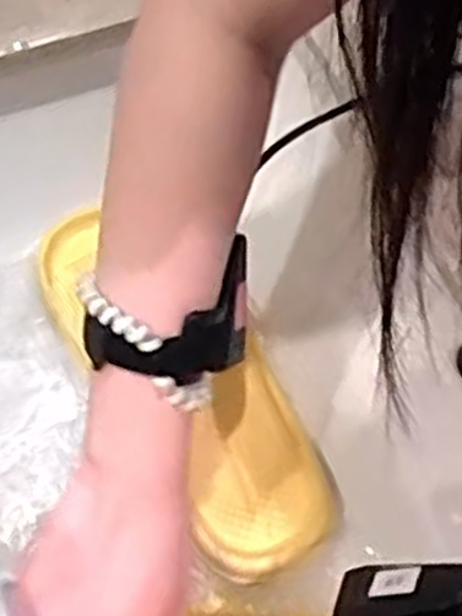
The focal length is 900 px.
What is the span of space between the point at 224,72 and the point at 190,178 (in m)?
0.044

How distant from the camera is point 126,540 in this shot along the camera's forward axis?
1.410 feet

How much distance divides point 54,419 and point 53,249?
109 mm

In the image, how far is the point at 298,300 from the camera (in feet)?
1.865

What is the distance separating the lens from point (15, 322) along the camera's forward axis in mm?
601

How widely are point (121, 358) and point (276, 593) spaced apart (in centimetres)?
19.8

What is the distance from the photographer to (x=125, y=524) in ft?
1.411

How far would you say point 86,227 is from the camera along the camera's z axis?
589mm

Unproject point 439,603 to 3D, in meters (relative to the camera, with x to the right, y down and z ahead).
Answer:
(0.079, 0.111, 0.364)

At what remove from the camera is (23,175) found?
0.586 m

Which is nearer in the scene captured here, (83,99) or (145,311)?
(145,311)

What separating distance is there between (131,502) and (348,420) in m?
0.158

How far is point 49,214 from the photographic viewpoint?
0.599m

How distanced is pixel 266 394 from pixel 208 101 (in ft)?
0.847

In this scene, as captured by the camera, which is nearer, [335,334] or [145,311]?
[145,311]

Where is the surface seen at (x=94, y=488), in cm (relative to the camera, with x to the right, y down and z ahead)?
(-6.4, 8.3, 42.8)

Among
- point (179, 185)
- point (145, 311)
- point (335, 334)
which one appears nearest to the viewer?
point (179, 185)

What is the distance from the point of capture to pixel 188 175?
346mm

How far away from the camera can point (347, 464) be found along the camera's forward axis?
53.5 centimetres

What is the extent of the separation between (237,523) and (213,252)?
0.200 metres

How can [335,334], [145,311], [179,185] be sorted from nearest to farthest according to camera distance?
[179,185], [145,311], [335,334]

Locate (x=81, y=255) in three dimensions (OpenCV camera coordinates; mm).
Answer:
(-92, -33, 552)
